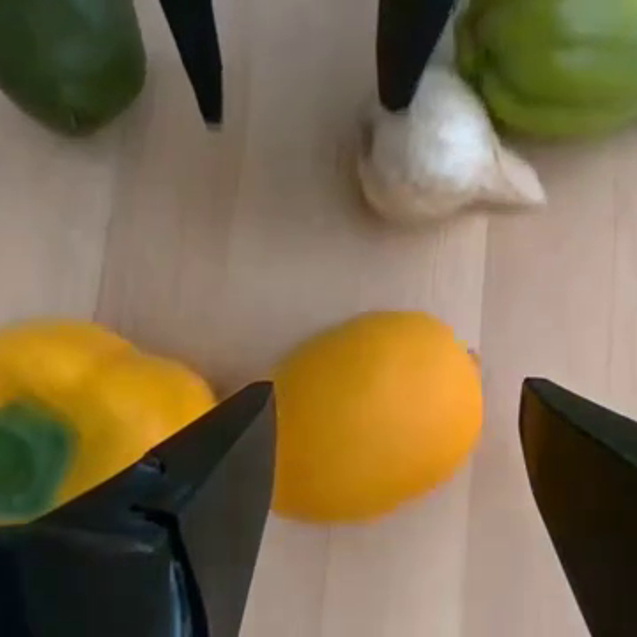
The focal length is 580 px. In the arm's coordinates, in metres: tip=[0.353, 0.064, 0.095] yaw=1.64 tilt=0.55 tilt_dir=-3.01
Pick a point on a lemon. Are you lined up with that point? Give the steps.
Lemon: pixel (376, 411)
Spot straight below the gripper: (387, 421)
Gap right in the picture: about -0.003 m
Gap up in the picture: about 0.002 m
Picture right, in the arm's axes = (cos(yaw), sin(yaw)) = (cos(1.64), sin(1.64)) = (-0.069, 0.998)
Picture up, in the arm's axes = (-sin(yaw), cos(yaw)) = (-0.998, -0.069)
Move = gap right * picture right + gap up * picture up = -0.003 * (-0.069, 0.998) + 0.002 * (-0.998, -0.069) = (-0.002, -0.003) m
New position = tip + move = (0.353, 0.064) + (-0.002, -0.003) = (0.351, 0.061) m
Distance to move = sqrt((-0.002)^2 + (-0.003)^2) = 0.004 m
Lined up (within 0.02 m)? 0.004 < 0.02, so yes
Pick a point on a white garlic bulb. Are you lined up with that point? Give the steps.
White garlic bulb: pixel (437, 149)
Spot straight below the gripper: (387, 421)
Gap right in the picture: about 0.017 m
Gap up in the picture: about 0.081 m
Picture right, in the arm's axes = (cos(yaw), sin(yaw)) = (cos(1.64), sin(1.64)) = (-0.069, 0.998)
Picture up, in the arm's axes = (-sin(yaw), cos(yaw)) = (-0.998, -0.069)
Move = gap right * picture right + gap up * picture up = 0.017 * (-0.069, 0.998) + 0.081 * (-0.998, -0.069) = (-0.082, 0.011) m
New position = tip + move = (0.353, 0.064) + (-0.082, 0.011) = (0.271, 0.075) m
Distance to move = sqrt((-0.082)^2 + 0.011^2) = 0.083 m
Lined up (within 0.02 m)? 0.083 >= 0.02, so no
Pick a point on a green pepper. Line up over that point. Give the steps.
Green pepper: pixel (606, 55)
Spot straight below the gripper: (387, 421)
Gap right in the picture: about 0.066 m
Gap up in the picture: about 0.107 m
Picture right, in the arm's axes = (cos(yaw), sin(yaw)) = (cos(1.64), sin(1.64)) = (-0.069, 0.998)
Picture up, in the arm's axes = (-sin(yaw), cos(yaw)) = (-0.998, -0.069)
Move = gap right * picture right + gap up * picture up = 0.066 * (-0.069, 0.998) + 0.107 * (-0.998, -0.069) = (-0.111, 0.058) m
New position = tip + move = (0.353, 0.064) + (-0.111, 0.058) = (0.242, 0.122) m
Distance to move = sqrt((-0.111)^2 + 0.058^2) = 0.125 m
Already lined up (within 0.02 m)? 0.125 >= 0.02, so no
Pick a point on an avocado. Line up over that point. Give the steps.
Avocado: pixel (59, 62)
Spot straight below the gripper: (387, 421)
Gap right in the picture: about -0.102 m
Gap up in the picture: about 0.110 m
Picture right, in the arm's axes = (cos(yaw), sin(yaw)) = (cos(1.64), sin(1.64)) = (-0.069, 0.998)
Picture up, in the arm's axes = (-sin(yaw), cos(yaw)) = (-0.998, -0.069)
Move = gap right * picture right + gap up * picture up = -0.102 * (-0.069, 0.998) + 0.110 * (-0.998, -0.069) = (-0.103, -0.109) m
New position = tip + move = (0.353, 0.064) + (-0.103, -0.109) = (0.250, -0.045) m
Distance to move = sqrt((-0.103)^2 + (-0.109)^2) = 0.150 m
Already lined up (within 0.02 m)? 0.150 >= 0.02, so no
